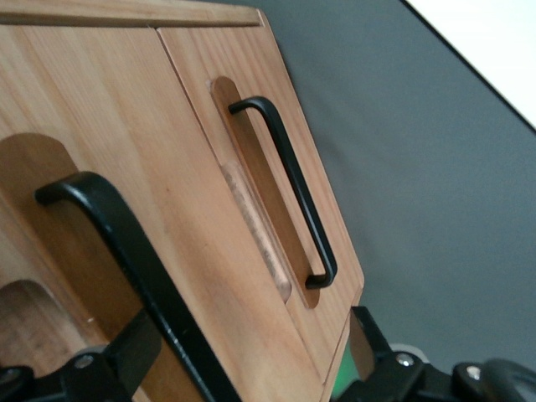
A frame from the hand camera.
Please estimate the fingertips' distance from the handle at pixel <86, 188>. Use inches. Round it. Number only.
4
